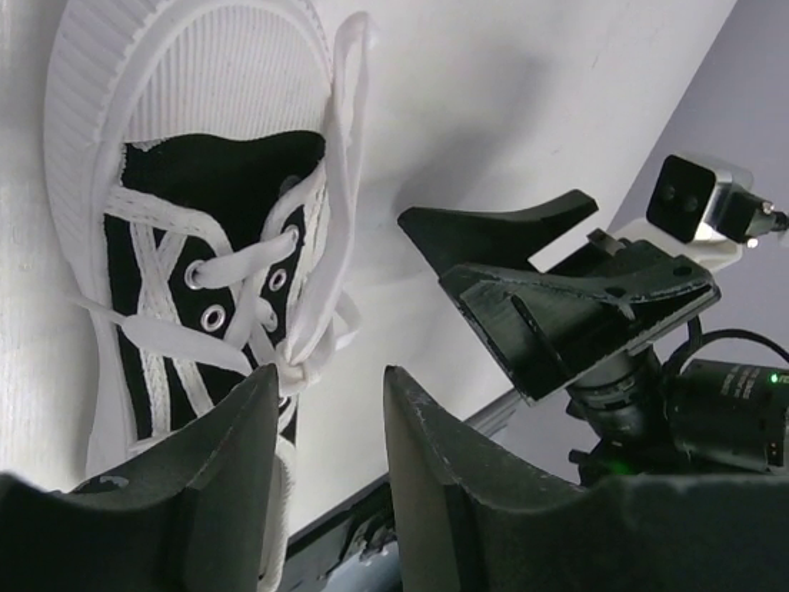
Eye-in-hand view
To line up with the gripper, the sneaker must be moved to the right in this image.
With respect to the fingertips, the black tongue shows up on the left side of the frame.
